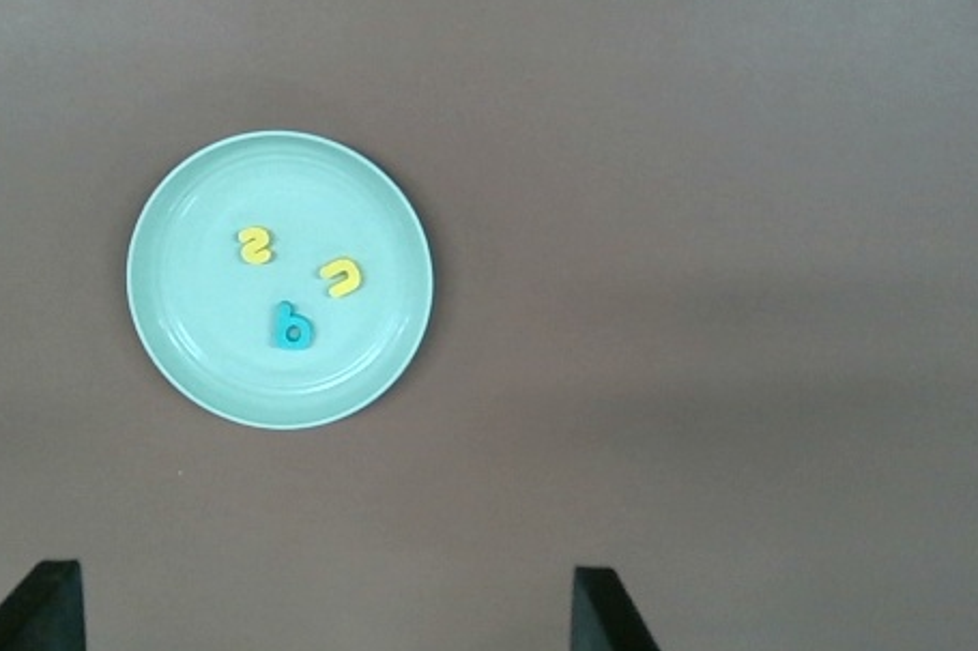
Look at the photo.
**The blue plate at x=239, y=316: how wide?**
19.7 cm.

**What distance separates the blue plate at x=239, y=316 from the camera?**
56.2 cm.

